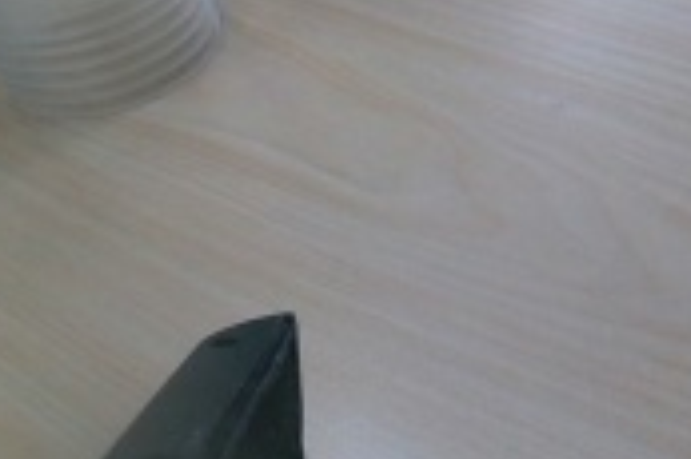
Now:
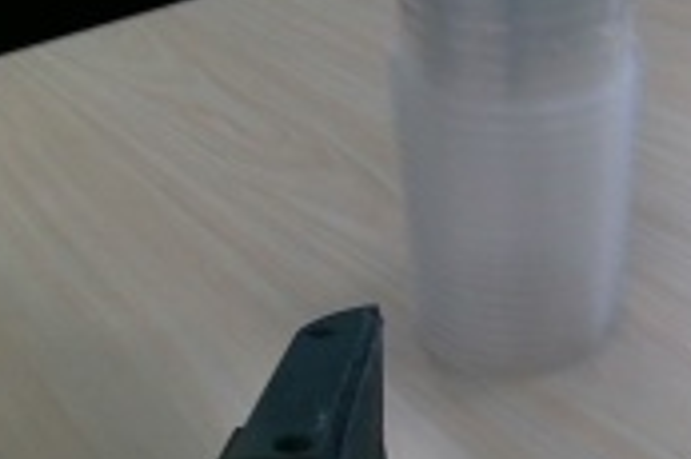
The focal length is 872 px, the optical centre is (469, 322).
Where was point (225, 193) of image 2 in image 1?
out of view
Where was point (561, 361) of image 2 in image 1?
[157, 85]
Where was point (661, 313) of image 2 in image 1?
[274, 18]
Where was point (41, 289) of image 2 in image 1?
out of view
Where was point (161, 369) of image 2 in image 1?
out of view
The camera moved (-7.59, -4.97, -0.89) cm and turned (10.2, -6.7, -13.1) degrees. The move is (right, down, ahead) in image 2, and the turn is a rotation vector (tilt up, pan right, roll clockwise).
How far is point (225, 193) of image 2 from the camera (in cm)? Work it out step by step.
Match in image 1: out of view, so can't triangulate
Estimated depth ≈ 36.9 cm
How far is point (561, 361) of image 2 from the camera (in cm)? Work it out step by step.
Match in image 1: (157, 85)
Lens distortion: small
Without the rotation = (157, 85) rotated by (-10.2, 6.7, 13.1) degrees = (316, 201)
Shift in x = 316 - 561 = -245 px
Pixels from centre = 316 - 469 = -153 px
Depth = (focal length × move right - pixels from centre × move ahead) / shift = (872 × (-7.59) - (-153) × (-0.89)) / (-245) = (-6618.48 - 136.17) / (-245) = -6754.65 / (-245) = 27.6 cm
